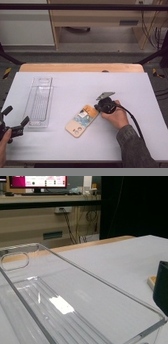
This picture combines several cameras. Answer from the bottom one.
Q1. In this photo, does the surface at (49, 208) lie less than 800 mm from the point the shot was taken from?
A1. no

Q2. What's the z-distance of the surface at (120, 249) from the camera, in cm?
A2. 57.1 cm

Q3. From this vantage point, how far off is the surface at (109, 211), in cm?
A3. 163.2 cm

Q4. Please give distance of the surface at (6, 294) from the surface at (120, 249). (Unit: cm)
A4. 41.6 cm

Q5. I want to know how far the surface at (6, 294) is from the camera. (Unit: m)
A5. 0.223 m

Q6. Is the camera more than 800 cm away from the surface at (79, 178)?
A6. no

